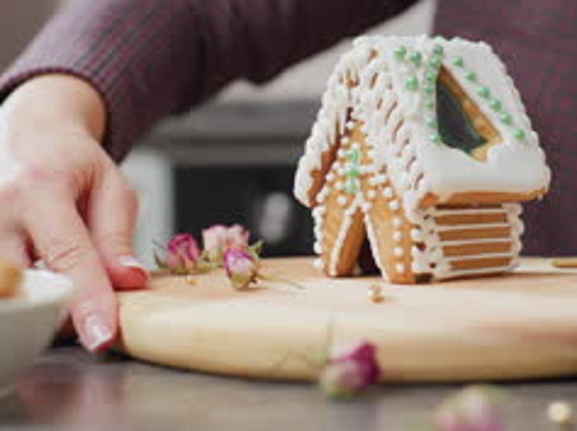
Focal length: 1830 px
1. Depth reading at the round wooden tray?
85.7cm.
